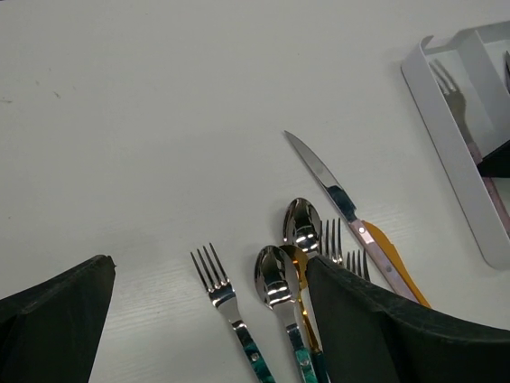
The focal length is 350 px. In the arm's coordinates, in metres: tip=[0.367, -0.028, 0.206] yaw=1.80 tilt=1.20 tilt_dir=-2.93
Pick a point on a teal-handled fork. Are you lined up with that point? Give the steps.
Teal-handled fork: at (244, 331)
Where the gripper would land if lowered straight down: (206, 301)
Gap right in the picture: about 0.035 m
Gap up in the picture: about -0.027 m
Picture right, in the arm's axes = (cos(yaw), sin(yaw)) = (cos(1.80), sin(1.80)) = (-0.227, 0.974)
Picture up, in the arm's axes = (-sin(yaw), cos(yaw)) = (-0.974, -0.227)
Move = gap right * picture right + gap up * picture up = 0.035 * (-0.227, 0.974) + (-0.027) * (-0.974, -0.227) = (0.018, 0.040) m
Goal = tip + move = (0.367, -0.028) + (0.018, 0.040) = (0.385, 0.012) m
Distance to move = sqrt(0.018^2 + 0.040^2) = 0.044 m
Lined up (within 0.02 m)? 0.044 >= 0.02, so no
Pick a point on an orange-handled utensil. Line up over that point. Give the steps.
Orange-handled utensil: at (392, 253)
Where the gripper would land if lowered straight down: (206, 301)
Gap right in the picture: about 0.188 m
Gap up in the picture: about 0.048 m
Picture right, in the arm's axes = (cos(yaw), sin(yaw)) = (cos(1.80), sin(1.80)) = (-0.227, 0.974)
Picture up, in the arm's axes = (-sin(yaw), cos(yaw)) = (-0.974, -0.227)
Move = gap right * picture right + gap up * picture up = 0.188 * (-0.227, 0.974) + 0.048 * (-0.974, -0.227) = (-0.089, 0.172) m
Goal = tip + move = (0.367, -0.028) + (-0.089, 0.172) = (0.278, 0.144) m
Distance to move = sqrt((-0.089)^2 + 0.172^2) = 0.194 m
Lined up to begin with (within 0.02 m)? 0.194 >= 0.02, so no
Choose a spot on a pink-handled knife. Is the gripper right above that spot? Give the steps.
Pink-handled knife: at (338, 193)
Where the gripper would land if lowered straight down: (206, 301)
Gap right in the picture: about 0.135 m
Gap up in the picture: about 0.109 m
Picture right, in the arm's axes = (cos(yaw), sin(yaw)) = (cos(1.80), sin(1.80)) = (-0.227, 0.974)
Picture up, in the arm's axes = (-sin(yaw), cos(yaw)) = (-0.974, -0.227)
Move = gap right * picture right + gap up * picture up = 0.135 * (-0.227, 0.974) + 0.109 * (-0.974, -0.227) = (-0.137, 0.107) m
Goal = tip + move = (0.367, -0.028) + (-0.137, 0.107) = (0.230, 0.079) m
Distance to move = sqrt((-0.137)^2 + 0.107^2) = 0.174 m
Lined up (within 0.02 m)? 0.174 >= 0.02, so no
